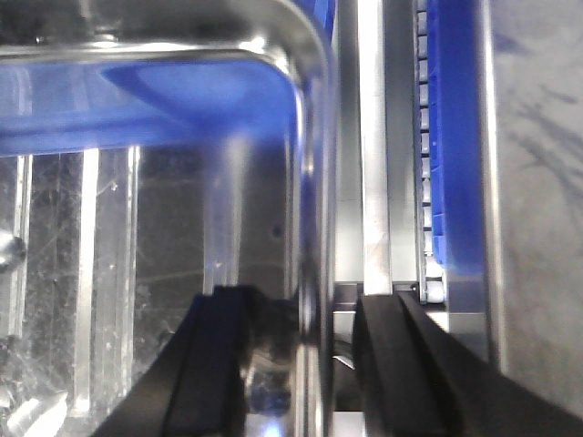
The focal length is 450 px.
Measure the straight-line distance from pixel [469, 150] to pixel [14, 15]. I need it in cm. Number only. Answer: 13.4
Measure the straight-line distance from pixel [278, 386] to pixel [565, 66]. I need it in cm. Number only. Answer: 9.9
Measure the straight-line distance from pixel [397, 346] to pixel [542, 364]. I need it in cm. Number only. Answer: 2.5
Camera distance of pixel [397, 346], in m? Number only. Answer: 0.090
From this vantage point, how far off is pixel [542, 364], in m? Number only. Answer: 0.079
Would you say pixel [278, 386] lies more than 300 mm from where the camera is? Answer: No
